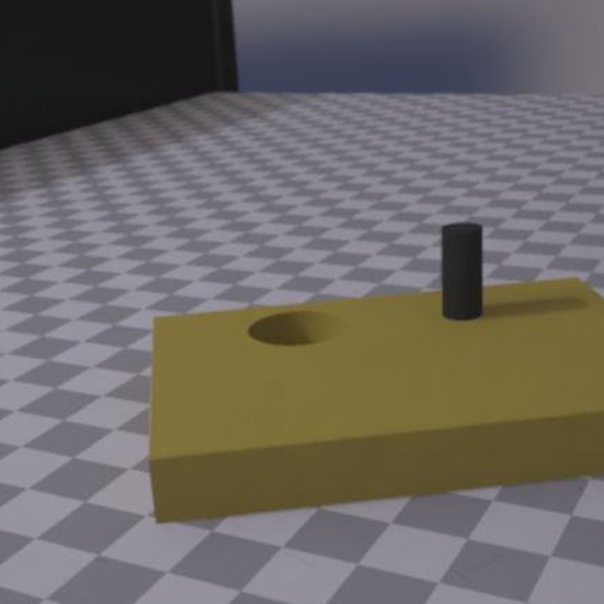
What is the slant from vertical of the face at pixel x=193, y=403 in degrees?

90

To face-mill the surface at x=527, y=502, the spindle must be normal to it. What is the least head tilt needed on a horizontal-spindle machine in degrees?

90

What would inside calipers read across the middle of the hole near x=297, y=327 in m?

0.04

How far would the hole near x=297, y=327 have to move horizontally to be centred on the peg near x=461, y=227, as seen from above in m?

0.06

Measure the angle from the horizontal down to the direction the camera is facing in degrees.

18

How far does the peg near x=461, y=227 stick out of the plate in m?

0.03

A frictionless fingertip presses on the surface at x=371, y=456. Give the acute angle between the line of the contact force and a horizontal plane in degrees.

0

